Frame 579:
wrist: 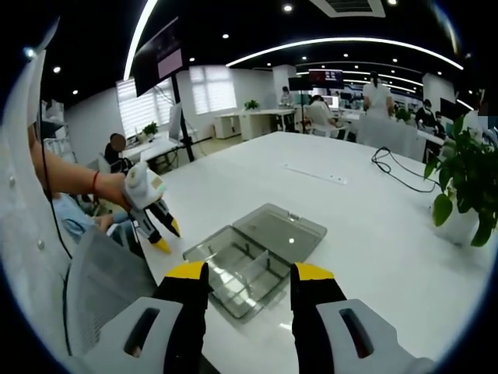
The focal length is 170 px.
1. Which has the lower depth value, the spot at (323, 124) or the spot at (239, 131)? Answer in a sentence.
Of the spot at (323, 124) and the spot at (239, 131), the camera is closer to the spot at (323, 124).
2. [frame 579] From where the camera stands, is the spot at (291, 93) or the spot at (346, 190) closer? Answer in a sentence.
Of the spot at (346, 190) and the spot at (291, 93), the one nearer the lens is the spot at (346, 190).
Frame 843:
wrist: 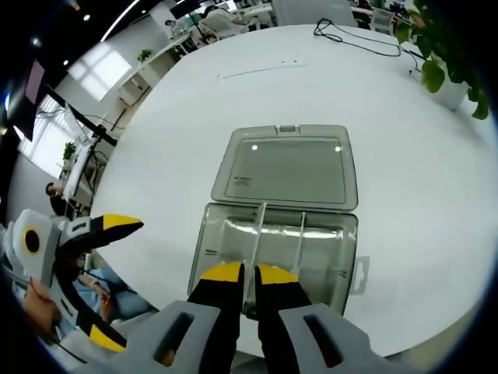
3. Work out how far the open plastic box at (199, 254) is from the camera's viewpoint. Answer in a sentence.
The camera sees the open plastic box at (199, 254) at a depth of 0.17 m.
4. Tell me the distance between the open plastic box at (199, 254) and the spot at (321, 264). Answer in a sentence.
The distance of the open plastic box at (199, 254) from the spot at (321, 264) is about 0.14 m.
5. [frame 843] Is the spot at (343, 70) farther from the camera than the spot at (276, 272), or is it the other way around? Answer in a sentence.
Checking the spot at (343, 70) against the spot at (276, 272), the farther from the camera turns out to be the spot at (343, 70).
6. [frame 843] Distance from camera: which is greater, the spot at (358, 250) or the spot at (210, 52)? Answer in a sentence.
Of the spot at (358, 250) and the spot at (210, 52), the one with the larger depth is the spot at (210, 52).
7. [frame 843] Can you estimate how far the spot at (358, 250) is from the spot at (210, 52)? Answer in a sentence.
In the real scene, the spot at (210, 52) and the spot at (358, 250) are separated by 0.95 m, point to point.
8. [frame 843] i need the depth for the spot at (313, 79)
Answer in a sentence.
The spot at (313, 79) appears at a camera distance of 0.27 m.
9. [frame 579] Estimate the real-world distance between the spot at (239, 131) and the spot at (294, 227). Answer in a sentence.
In the real scene, the spot at (239, 131) and the spot at (294, 227) are separated by 4.99 m, point to point.
